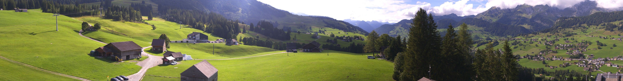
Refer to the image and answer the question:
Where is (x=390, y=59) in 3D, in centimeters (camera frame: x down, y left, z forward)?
(316, -1268, 6922)

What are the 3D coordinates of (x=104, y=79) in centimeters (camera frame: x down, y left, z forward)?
(481, 2527, 4495)

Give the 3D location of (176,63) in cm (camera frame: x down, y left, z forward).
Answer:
(368, 2175, 6089)

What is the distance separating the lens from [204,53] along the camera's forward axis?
7731cm

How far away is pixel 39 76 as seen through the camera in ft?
139

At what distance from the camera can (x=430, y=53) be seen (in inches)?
1642

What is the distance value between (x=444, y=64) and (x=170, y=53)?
42121mm

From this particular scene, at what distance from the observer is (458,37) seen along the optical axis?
51866 millimetres

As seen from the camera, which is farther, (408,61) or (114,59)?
(114,59)

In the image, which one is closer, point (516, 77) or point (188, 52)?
point (516, 77)

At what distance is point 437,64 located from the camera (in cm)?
4170

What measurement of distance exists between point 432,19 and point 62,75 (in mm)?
43272

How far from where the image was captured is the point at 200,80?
4063 cm

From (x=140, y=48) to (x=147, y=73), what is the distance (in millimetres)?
15800

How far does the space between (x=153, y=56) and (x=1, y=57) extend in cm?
2317

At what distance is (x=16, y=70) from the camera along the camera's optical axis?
43.1 meters

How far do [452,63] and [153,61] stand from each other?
1751 inches

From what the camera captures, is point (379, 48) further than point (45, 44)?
Yes

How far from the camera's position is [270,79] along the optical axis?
144 feet

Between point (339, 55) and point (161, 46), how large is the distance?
33.8m

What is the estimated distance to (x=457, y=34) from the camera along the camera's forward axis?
49.2 meters

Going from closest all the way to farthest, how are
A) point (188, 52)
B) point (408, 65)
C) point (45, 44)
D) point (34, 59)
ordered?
point (408, 65) → point (34, 59) → point (45, 44) → point (188, 52)

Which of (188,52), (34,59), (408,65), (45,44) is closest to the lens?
(408,65)
